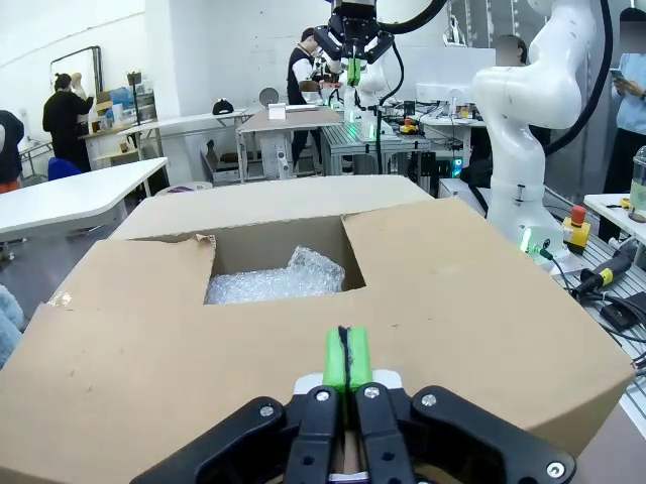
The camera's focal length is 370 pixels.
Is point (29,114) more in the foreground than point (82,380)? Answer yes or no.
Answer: no
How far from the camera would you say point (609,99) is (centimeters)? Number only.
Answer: 230.4
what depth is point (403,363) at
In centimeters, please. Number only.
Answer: 16.1
